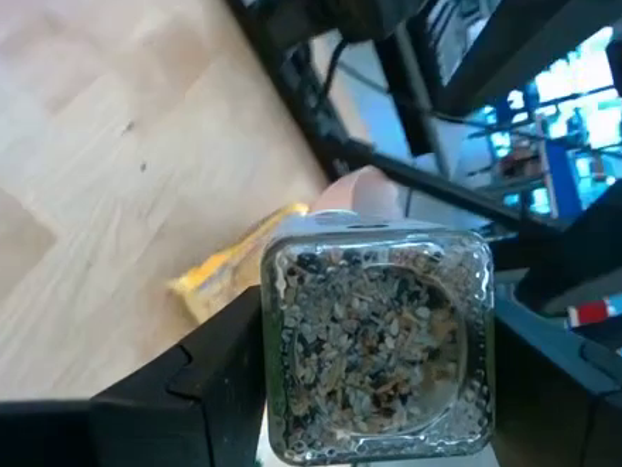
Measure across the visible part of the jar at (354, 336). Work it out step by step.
True size ≈ 4.1 cm
Edge pixels: (265, 341), (491, 330)
Size in pixels = √((491 − 265)² + (341 − 330)²) = 226 px
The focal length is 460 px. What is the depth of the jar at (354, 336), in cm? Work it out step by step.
Distance = focal length × true size / size in pixels = 460 × 4.1 / 226 = 8.3 cm
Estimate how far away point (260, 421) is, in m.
0.088
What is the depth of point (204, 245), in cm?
34.3
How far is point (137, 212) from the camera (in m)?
0.295
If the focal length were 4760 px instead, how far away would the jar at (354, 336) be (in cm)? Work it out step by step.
Distance = focal length × true size / size in pixels = 4760 × 4.1 / 226 = 86.4 cm
